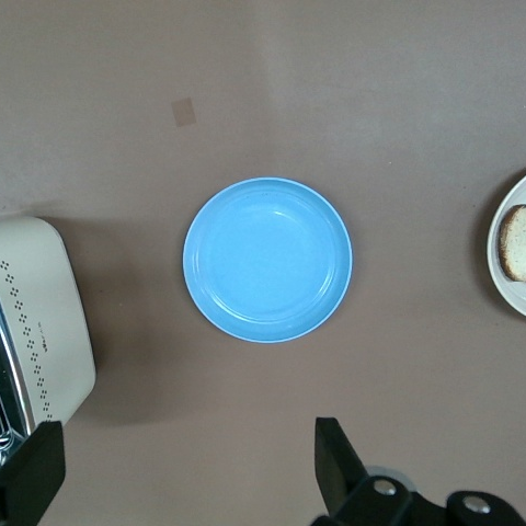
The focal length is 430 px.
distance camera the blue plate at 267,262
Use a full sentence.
The image puts the blue plate at 267,262 at a depth of 51.6 centimetres.

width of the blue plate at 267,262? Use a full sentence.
The blue plate at 267,262 has a width of 19.9 centimetres.

